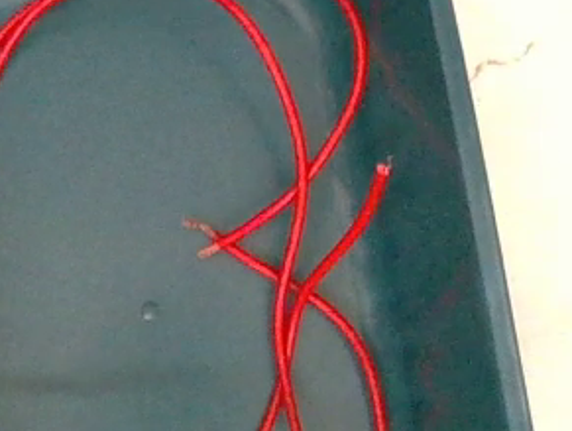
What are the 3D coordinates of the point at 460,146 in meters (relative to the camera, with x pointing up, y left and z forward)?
(0.016, -0.040, 0.187)

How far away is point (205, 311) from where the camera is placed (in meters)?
0.234

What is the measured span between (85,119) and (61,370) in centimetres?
7.8

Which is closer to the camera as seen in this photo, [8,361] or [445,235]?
[445,235]

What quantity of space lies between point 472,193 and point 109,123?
112mm

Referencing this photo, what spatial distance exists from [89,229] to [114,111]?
3.7 cm

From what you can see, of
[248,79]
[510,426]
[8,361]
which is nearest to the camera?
[510,426]

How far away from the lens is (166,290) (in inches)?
9.17

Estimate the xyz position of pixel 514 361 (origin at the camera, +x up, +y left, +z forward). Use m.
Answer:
(-0.033, -0.051, 0.182)

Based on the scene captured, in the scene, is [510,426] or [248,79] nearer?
[510,426]

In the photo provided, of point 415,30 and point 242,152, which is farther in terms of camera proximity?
point 242,152

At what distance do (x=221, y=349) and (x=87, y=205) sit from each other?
0.060 m

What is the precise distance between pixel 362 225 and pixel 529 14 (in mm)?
92

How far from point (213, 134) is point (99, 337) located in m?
0.071

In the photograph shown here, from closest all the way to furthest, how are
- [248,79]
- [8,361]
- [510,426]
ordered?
[510,426] → [8,361] → [248,79]

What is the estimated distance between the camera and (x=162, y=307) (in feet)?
0.761

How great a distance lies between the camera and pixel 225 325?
23.4cm

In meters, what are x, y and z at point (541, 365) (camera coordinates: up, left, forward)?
(-0.047, -0.079, 0.251)

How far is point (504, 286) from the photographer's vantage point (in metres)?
0.184

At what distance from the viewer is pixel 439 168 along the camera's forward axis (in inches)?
7.75

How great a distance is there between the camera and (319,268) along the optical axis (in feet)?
0.777

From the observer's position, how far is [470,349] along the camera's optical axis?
0.192 m

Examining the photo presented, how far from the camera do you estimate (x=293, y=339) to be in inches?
9.26
